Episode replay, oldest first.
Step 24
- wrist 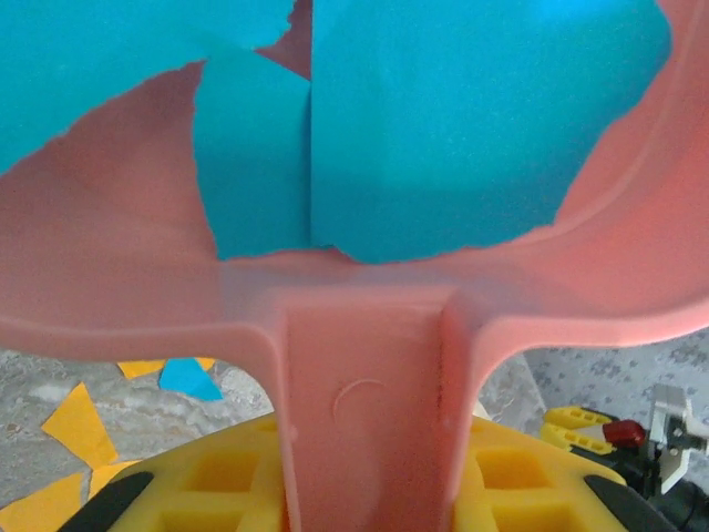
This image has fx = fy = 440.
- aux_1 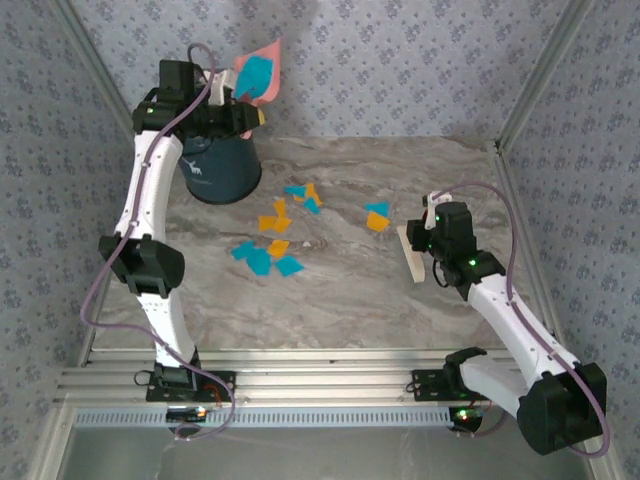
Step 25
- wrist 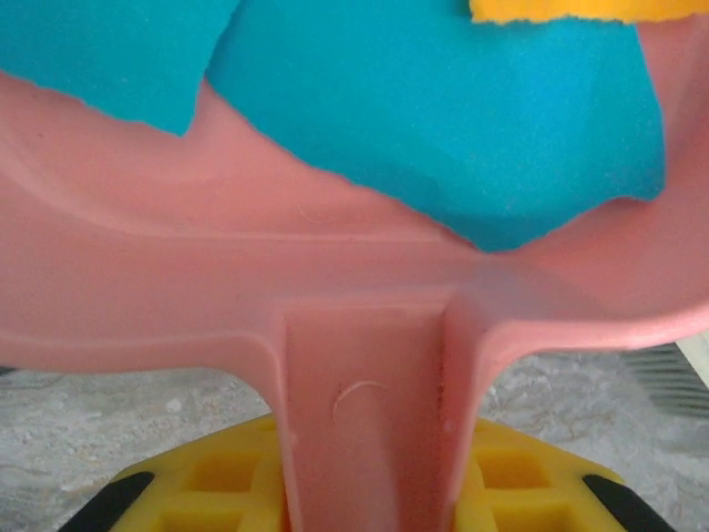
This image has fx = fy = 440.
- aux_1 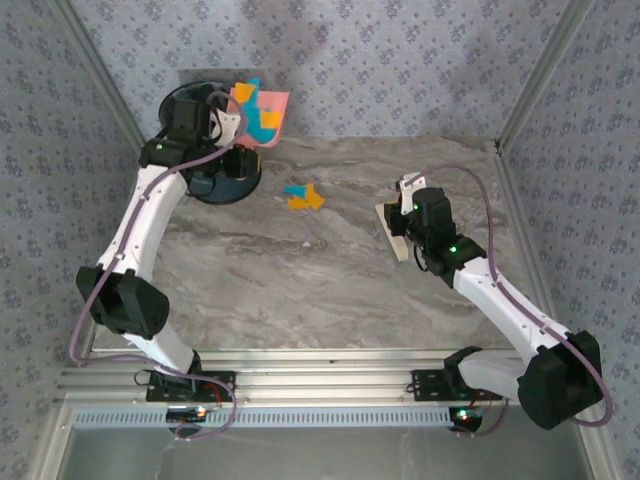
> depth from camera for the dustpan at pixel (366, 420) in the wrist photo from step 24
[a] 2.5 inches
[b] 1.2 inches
[a] 2.5 inches
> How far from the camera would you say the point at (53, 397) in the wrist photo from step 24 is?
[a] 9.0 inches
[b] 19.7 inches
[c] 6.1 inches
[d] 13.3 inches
[d] 13.3 inches
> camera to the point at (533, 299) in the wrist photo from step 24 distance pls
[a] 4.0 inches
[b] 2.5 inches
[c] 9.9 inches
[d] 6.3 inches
[b] 2.5 inches
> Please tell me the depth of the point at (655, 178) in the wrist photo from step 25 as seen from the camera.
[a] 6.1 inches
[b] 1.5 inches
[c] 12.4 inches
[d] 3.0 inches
[d] 3.0 inches
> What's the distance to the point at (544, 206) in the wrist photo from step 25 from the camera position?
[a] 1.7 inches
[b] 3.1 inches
[b] 3.1 inches
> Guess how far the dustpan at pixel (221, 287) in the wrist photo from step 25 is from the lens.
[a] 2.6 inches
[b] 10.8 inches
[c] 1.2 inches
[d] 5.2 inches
[a] 2.6 inches
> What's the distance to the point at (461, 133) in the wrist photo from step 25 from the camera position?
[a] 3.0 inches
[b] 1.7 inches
[a] 3.0 inches
